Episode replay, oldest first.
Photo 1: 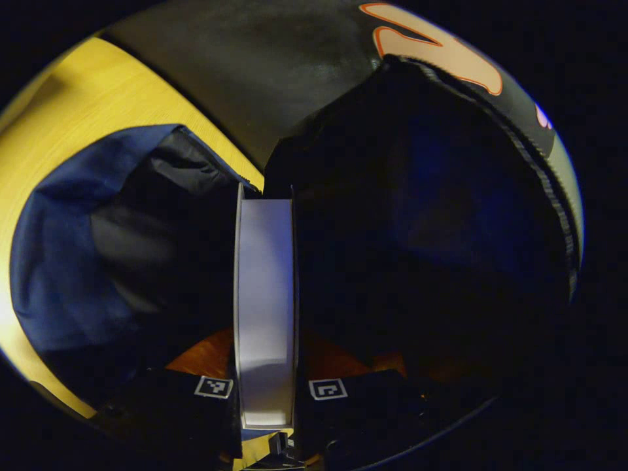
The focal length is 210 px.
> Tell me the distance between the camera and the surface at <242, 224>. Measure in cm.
roughly 10.8 centimetres
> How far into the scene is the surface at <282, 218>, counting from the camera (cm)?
roughly 11.2 centimetres
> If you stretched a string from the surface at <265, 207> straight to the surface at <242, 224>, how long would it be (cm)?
roughly 1.7 centimetres
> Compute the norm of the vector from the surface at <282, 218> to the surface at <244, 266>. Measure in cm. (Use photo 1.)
roughly 3.5 centimetres
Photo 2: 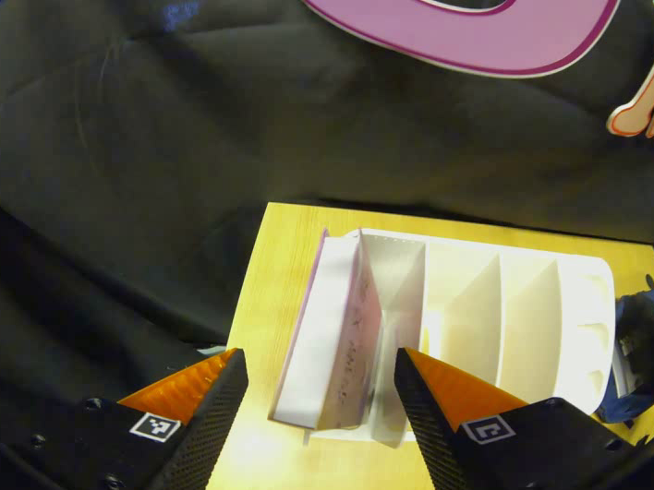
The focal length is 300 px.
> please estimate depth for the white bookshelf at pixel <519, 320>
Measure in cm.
roughly 33.9 centimetres
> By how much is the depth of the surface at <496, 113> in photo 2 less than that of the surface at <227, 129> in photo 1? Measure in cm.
9.2 centimetres
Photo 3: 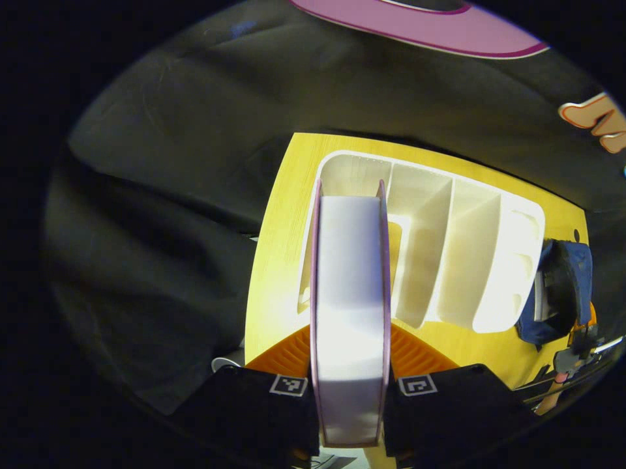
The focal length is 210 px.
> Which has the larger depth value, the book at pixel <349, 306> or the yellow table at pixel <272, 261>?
the yellow table
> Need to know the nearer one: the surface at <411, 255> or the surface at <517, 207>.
the surface at <517, 207>
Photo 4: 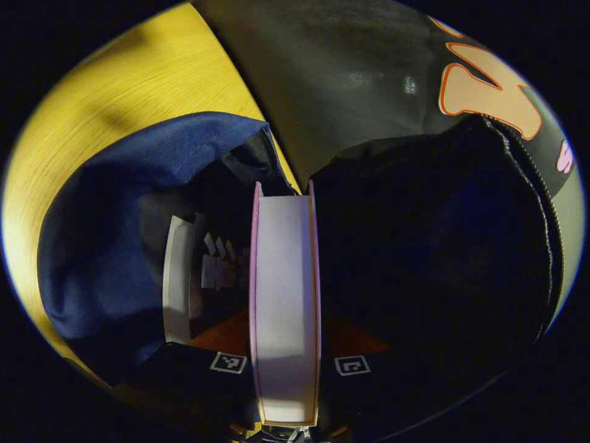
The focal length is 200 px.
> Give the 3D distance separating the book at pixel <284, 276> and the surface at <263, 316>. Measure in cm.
roughly 2.7 centimetres
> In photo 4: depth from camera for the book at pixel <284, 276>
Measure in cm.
roughly 9.7 centimetres
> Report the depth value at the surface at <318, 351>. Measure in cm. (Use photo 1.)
roughly 9.9 centimetres
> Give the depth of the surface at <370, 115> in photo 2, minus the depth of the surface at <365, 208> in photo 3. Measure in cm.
16.2 centimetres
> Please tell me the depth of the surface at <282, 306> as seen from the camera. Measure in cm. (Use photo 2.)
roughly 40.1 centimetres
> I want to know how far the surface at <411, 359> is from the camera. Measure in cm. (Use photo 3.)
roughly 8.2 centimetres
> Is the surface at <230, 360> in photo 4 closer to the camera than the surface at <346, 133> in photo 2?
yes
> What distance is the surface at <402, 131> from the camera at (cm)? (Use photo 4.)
roughly 29.3 centimetres
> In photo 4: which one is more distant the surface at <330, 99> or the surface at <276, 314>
the surface at <330, 99>
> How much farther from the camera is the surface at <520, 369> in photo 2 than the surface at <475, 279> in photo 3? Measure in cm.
5.3 centimetres
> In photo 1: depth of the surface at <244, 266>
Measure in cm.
roughly 10.0 centimetres
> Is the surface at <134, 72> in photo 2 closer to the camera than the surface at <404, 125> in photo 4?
yes
